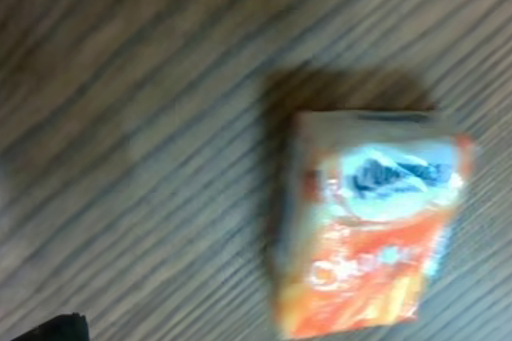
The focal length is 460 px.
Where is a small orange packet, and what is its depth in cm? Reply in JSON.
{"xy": [380, 163], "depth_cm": 12.6}
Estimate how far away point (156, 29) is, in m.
0.118
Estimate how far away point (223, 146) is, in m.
0.140
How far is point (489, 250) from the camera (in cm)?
20.0
